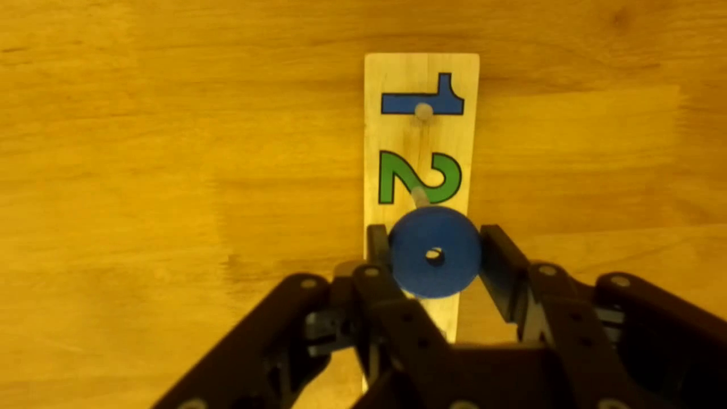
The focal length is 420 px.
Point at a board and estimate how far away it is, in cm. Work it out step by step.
Location: (420, 64)
Opposite edges: (364, 141), (472, 142)
Size in the image = √((472 − 364)² + (142 − 141)²) = 108 px
Physical size ≈ 5.5 cm
Depth = focal length × physical size ÷ size in the image = 420 × 5.5 ÷ 108 = 21.4 cm
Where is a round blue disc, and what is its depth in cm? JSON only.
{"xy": [434, 229], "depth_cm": 15.9}
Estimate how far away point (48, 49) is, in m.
0.202
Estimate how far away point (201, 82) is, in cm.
20.6
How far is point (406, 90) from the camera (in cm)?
20.3
